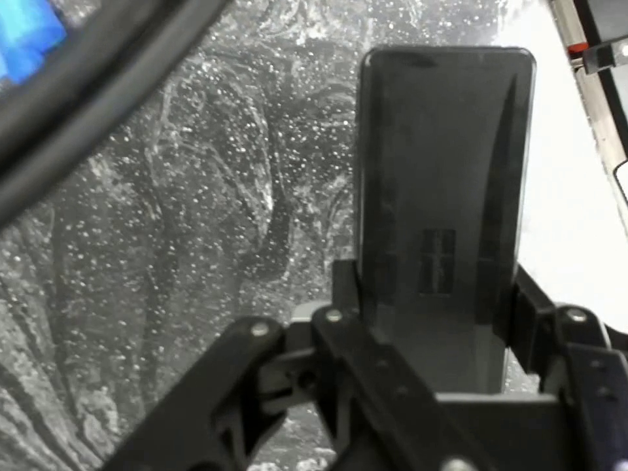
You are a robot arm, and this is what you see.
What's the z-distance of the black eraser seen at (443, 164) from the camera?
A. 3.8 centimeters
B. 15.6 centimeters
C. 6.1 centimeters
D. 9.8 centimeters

B

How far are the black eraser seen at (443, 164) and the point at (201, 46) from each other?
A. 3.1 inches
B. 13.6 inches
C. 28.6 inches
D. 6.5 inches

D

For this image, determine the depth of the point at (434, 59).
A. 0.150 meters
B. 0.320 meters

A

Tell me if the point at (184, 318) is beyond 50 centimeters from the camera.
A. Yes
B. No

B

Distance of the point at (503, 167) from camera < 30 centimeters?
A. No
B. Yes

B

